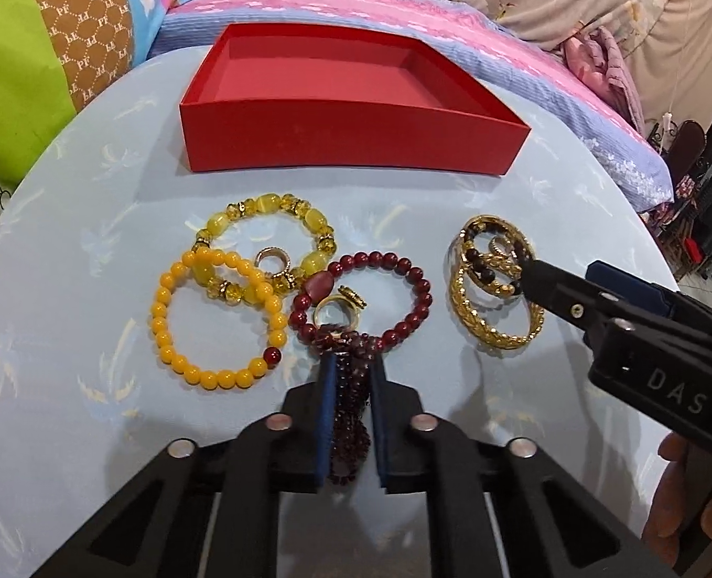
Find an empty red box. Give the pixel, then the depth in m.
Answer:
(351,135), 0.181 m

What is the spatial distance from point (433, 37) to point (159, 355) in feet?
1.88

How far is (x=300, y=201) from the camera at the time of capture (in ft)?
0.56

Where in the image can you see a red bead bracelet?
(418,293)

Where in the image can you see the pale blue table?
[63, 251]

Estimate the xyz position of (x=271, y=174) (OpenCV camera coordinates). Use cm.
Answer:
(-5.2, -7.1, 18.6)

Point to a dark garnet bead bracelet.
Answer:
(348, 392)

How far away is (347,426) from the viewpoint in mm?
111

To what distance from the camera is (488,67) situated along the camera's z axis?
0.42 m

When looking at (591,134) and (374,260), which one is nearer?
(374,260)

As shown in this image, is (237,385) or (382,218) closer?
(237,385)

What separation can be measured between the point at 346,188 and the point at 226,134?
80 mm

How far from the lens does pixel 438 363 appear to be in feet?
0.47

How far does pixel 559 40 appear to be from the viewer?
2.583 ft

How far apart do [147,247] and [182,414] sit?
8.9cm

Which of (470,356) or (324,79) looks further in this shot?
(324,79)

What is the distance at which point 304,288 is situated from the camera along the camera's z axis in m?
0.14

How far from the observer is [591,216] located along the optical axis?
9.79 inches

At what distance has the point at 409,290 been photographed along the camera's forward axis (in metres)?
0.16

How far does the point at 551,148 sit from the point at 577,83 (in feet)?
2.80

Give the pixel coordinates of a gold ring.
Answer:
(341, 303)

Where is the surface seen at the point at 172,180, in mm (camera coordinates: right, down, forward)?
(-115, -68, 171)
